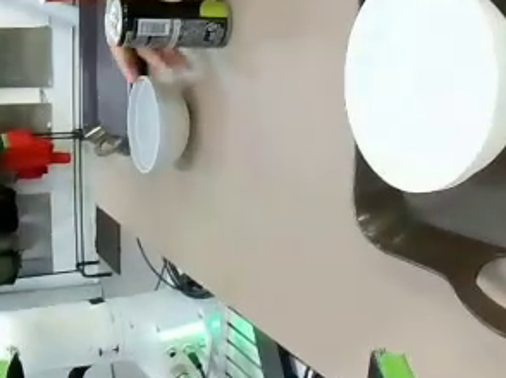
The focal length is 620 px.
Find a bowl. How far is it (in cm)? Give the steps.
Pixel: (157, 117)
Endpoints: (158, 83), (158, 170)
Size in pixels = 170 - 83 = 87 px
Physical size ≈ 9.6 cm
Distance from the camera = focal length · physical size / size in pixels = 620 · 9.6 / 87 = 68.4 cm
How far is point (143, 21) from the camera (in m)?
0.55
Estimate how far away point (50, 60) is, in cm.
418.7
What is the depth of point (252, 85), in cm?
56.4
